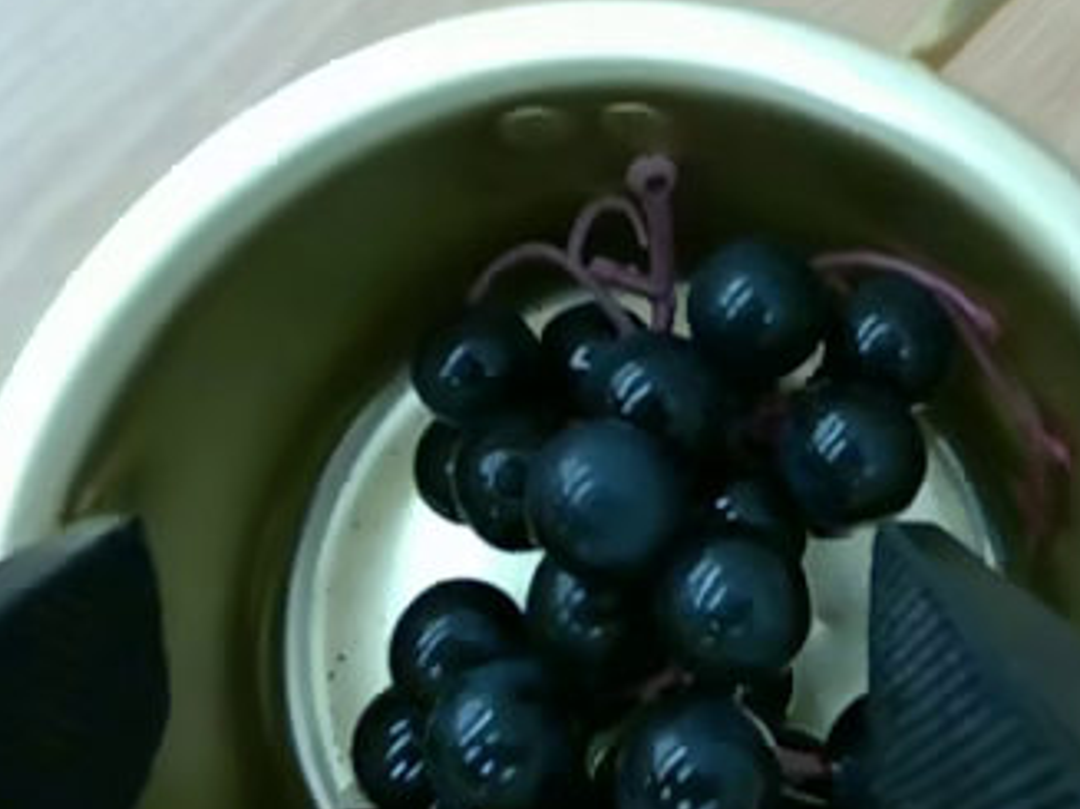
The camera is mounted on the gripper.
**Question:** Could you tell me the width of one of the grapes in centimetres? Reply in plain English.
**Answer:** That'd be about 1.9 centimetres.

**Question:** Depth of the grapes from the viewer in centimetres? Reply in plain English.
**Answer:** Maybe 15.0 centimetres.

